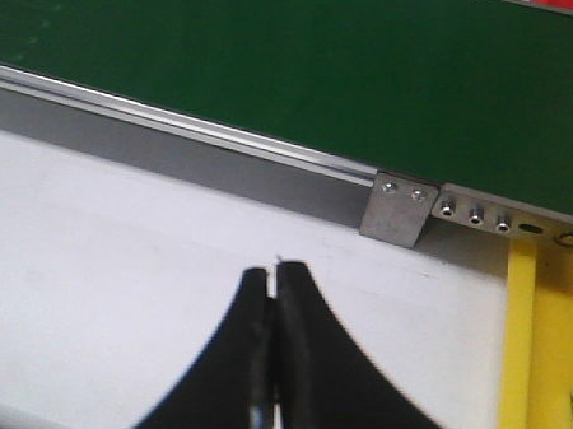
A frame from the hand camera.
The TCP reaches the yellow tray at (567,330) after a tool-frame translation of 161mm right, 150mm down and 197mm forward.
